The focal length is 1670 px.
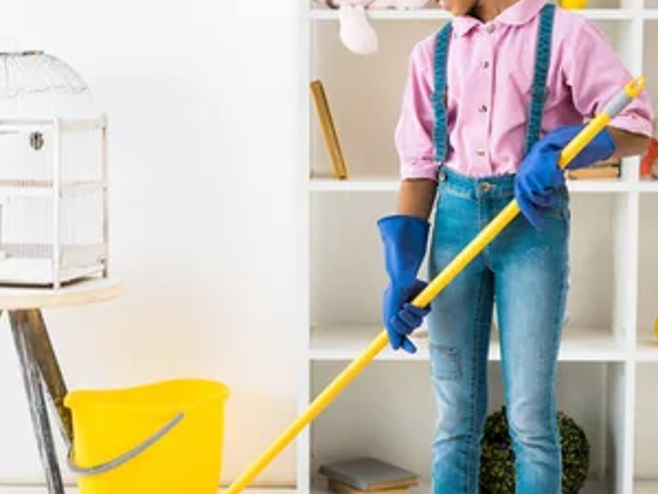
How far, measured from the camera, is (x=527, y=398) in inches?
110

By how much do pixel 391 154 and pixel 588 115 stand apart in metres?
1.16

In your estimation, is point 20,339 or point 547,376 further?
point 20,339

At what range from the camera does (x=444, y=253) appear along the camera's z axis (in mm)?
2832

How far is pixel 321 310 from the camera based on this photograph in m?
3.93

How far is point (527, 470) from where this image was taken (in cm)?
283

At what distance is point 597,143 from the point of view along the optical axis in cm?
262

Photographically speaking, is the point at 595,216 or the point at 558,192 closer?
the point at 558,192

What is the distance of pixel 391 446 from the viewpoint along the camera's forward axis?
3.94 m

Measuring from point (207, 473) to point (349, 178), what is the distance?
717 mm

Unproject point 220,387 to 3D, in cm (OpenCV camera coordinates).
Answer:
(-25, 32, 379)

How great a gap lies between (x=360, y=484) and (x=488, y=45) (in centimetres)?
126

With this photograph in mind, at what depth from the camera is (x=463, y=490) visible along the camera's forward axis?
9.63 ft

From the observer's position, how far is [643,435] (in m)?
3.92

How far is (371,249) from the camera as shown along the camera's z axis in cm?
391

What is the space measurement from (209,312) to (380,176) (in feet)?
1.74

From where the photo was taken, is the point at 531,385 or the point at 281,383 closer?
the point at 531,385

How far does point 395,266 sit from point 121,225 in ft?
4.15

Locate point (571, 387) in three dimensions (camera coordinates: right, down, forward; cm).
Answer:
(57, 33, 391)

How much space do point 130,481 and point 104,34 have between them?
103 centimetres

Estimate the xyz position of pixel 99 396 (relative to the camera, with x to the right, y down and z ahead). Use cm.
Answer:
(-52, 34, 377)
